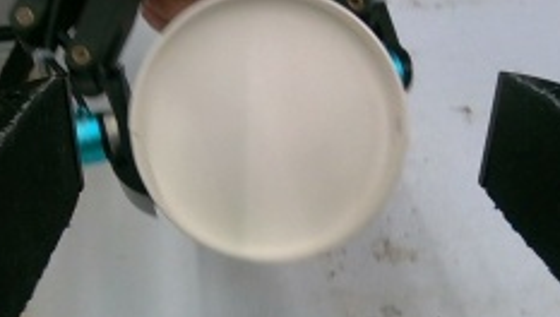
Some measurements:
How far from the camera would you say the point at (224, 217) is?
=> ~10.4 cm.
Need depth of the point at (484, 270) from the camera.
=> ~25.6 cm.
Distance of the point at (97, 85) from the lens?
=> ~15.6 cm.
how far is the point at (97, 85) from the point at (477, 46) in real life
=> ~29.4 cm.
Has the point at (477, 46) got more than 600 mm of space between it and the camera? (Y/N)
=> N.
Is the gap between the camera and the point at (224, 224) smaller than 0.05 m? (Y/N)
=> N.
